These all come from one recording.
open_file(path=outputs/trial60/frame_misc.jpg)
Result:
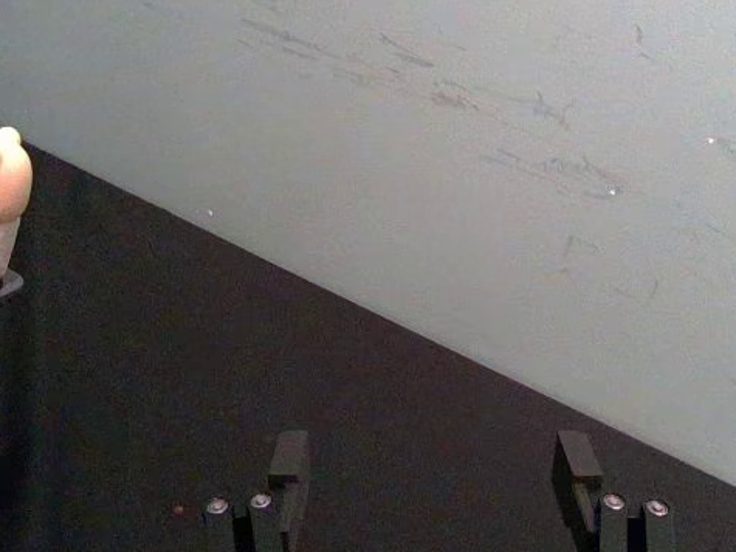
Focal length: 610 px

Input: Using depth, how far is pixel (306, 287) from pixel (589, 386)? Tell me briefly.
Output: Around 21.8cm, point to point.
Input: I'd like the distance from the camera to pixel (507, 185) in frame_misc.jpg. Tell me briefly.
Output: 39.8cm.
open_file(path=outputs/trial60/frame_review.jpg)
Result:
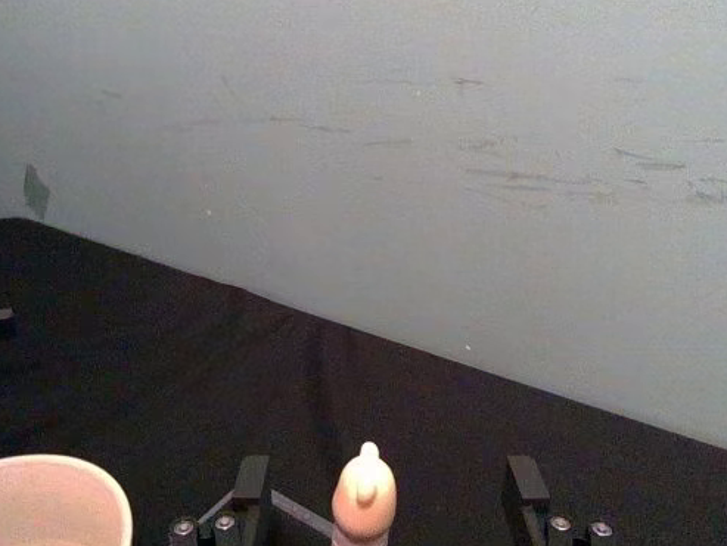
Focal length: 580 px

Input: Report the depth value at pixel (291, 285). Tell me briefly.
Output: Approximately 56.3cm.
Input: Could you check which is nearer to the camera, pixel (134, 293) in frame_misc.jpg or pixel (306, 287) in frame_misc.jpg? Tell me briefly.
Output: Should be pixel (134, 293) in frame_misc.jpg.
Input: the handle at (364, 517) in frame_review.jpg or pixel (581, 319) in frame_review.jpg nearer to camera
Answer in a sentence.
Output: I'd say the handle at (364, 517) in frame_review.jpg.
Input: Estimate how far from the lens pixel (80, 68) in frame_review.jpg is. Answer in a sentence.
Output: The camera is 61.1cm from pixel (80, 68) in frame_review.jpg.
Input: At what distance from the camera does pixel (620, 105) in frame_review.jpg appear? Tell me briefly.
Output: Somewhere near 34.5cm.
